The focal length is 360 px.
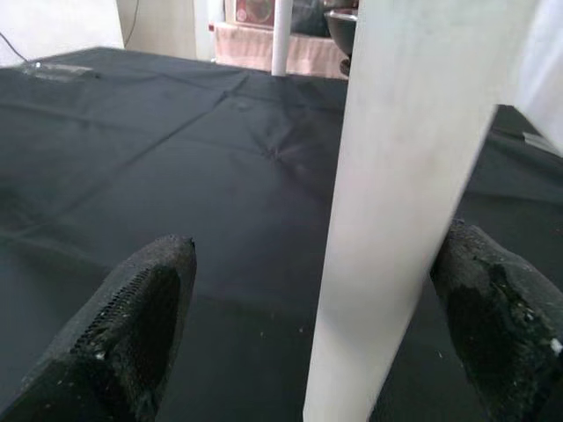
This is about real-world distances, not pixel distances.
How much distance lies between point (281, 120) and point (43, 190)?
283mm

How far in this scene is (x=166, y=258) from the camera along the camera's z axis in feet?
0.265

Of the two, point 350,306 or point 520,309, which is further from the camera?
point 350,306

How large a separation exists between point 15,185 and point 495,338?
346 millimetres

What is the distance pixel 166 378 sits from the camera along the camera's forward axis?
3.09 inches

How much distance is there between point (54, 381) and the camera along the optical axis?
0.180 feet

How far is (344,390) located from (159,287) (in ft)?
0.252

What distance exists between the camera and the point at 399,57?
0.065m

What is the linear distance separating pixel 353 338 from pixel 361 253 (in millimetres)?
31

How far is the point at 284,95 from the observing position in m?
0.563

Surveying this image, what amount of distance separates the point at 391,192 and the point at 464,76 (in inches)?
0.98

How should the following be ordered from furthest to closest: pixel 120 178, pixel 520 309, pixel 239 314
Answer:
1. pixel 120 178
2. pixel 239 314
3. pixel 520 309

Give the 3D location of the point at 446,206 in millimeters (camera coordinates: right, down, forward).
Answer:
(35, 0, 75)

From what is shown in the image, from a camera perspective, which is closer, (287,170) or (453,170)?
(453,170)

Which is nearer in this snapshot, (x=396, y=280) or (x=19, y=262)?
(x=396, y=280)

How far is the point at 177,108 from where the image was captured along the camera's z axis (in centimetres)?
47.0

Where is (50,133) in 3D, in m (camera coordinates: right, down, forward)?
(-0.246, -0.080, 0.377)

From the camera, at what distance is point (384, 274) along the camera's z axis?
0.274 feet

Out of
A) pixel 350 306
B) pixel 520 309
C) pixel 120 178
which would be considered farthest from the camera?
pixel 120 178

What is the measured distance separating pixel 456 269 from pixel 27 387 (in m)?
0.084

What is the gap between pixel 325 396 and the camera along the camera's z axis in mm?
124

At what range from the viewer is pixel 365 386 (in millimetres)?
115

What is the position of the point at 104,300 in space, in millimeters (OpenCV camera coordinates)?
(-34, 17, 67)
